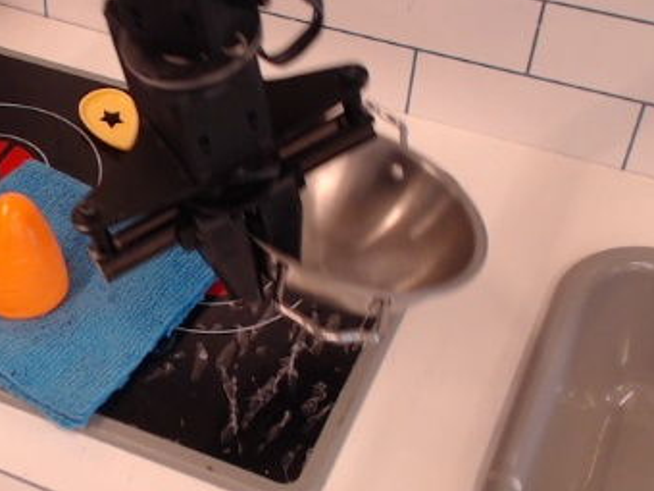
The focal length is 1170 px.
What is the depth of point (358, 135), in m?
0.385
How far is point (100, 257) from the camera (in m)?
0.369
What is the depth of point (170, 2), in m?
0.307
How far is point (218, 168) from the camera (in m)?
0.354
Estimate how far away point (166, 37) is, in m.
0.319
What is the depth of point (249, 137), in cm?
35.2
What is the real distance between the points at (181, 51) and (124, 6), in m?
0.020
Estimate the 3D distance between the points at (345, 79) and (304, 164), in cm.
3.1
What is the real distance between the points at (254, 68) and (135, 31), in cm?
3.7
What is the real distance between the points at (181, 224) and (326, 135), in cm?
5.6
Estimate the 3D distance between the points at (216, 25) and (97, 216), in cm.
7.4
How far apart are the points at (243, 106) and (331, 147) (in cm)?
5.2
